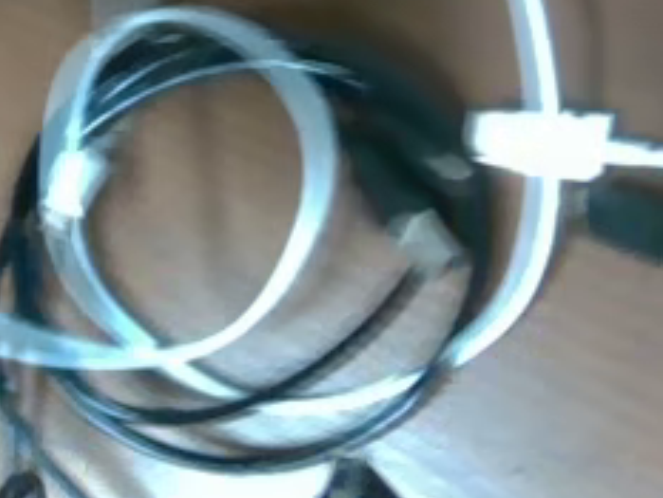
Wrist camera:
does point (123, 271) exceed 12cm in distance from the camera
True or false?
true
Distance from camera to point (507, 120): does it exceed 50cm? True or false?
false
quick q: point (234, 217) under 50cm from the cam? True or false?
true
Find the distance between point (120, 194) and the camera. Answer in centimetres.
It's about 24.8cm away.
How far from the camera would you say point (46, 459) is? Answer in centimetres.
It's 25.0cm away.
